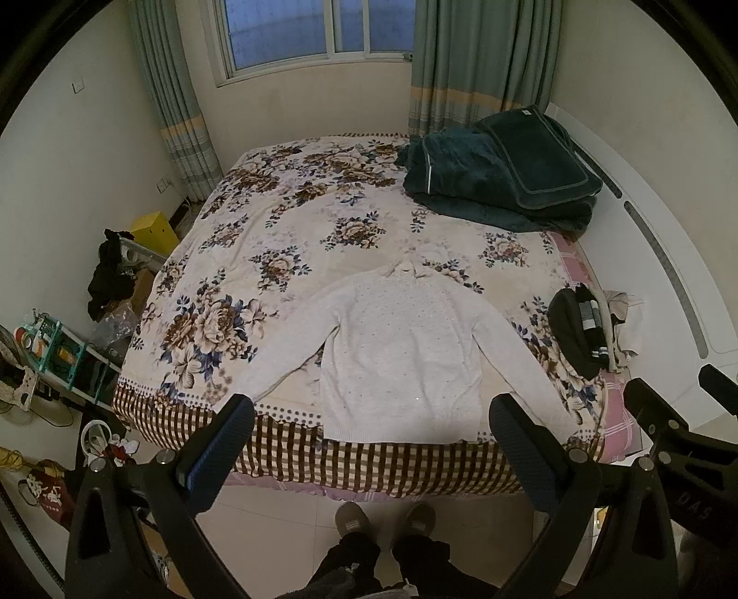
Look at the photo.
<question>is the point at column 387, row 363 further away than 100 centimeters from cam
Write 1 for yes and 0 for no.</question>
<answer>0</answer>
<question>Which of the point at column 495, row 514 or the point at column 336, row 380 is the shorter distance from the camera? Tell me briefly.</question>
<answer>The point at column 336, row 380, it seems.</answer>
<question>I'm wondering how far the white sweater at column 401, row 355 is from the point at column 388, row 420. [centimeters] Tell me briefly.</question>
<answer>Around 17.0 centimeters.</answer>
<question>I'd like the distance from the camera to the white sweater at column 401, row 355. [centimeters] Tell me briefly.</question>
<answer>Looks like 71.2 centimeters.</answer>
